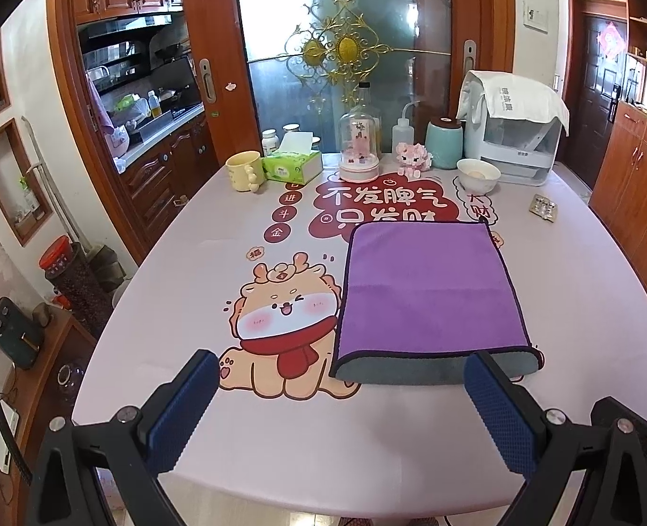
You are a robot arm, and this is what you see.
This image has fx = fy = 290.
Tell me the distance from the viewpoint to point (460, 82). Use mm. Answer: Point (460, 82) appears at a camera distance of 664 millimetres.
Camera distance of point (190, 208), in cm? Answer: The z-distance from the camera to point (190, 208) is 72.6 centimetres.
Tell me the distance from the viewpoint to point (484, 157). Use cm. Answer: The distance from the camera to point (484, 157) is 63.8 centimetres.
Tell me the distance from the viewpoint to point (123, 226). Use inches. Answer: In this image, the depth of point (123, 226) is roughly 47.5 inches.
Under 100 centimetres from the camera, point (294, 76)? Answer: yes
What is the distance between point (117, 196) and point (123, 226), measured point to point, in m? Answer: The 3D distance between point (117, 196) and point (123, 226) comes to 0.165 metres.
